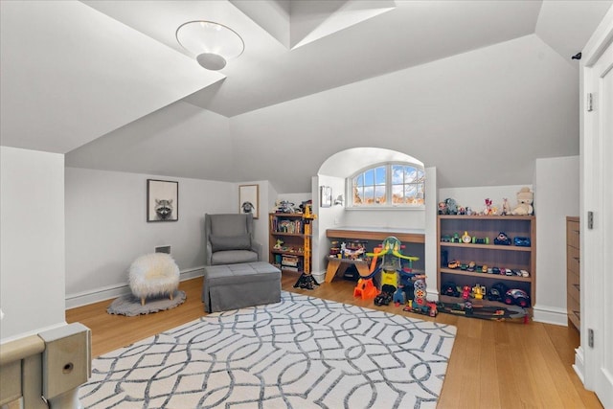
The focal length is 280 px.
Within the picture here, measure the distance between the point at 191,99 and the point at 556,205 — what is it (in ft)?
13.4

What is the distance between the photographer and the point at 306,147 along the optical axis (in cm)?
396

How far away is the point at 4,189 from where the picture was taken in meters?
2.30

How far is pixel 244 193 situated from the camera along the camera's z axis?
17.2 feet

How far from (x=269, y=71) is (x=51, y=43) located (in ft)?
5.06

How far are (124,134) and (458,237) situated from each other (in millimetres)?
4288

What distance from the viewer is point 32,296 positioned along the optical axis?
245 cm

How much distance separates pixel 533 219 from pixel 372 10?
2.68 m

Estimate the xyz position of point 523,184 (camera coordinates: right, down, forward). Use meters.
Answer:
(2.51, -0.23, 3.25)

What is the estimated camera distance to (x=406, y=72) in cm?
257

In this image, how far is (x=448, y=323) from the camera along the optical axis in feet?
9.27

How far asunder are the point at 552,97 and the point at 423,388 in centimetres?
257

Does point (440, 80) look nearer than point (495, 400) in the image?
No

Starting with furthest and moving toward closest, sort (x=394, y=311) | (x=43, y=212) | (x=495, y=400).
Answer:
(x=394, y=311) > (x=43, y=212) > (x=495, y=400)

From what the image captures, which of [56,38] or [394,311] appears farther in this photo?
[394,311]

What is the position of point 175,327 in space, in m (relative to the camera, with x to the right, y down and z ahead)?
(-1.28, 1.20, 2.75)

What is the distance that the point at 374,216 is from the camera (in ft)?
15.0

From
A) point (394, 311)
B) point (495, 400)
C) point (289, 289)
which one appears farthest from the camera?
point (289, 289)

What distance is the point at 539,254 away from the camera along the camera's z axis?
291 centimetres

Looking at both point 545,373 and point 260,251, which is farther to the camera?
point 260,251

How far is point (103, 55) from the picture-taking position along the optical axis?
6.73 ft

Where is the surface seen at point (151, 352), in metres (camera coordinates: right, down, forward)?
(-1.24, 1.19, 2.25)

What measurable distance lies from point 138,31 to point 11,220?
189cm
